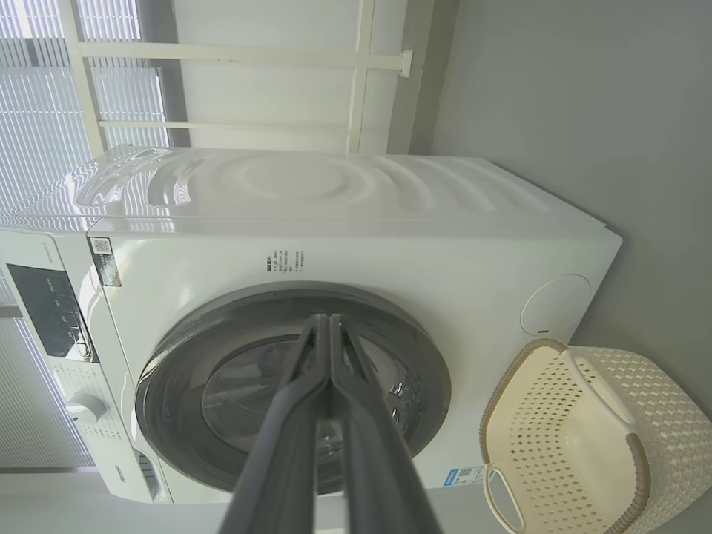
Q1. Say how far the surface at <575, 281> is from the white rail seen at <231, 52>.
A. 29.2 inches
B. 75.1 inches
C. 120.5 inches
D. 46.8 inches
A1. D

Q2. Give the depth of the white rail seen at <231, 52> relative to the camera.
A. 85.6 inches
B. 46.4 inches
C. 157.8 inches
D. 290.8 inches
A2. B

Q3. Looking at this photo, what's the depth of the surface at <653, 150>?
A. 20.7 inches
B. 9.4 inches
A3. A

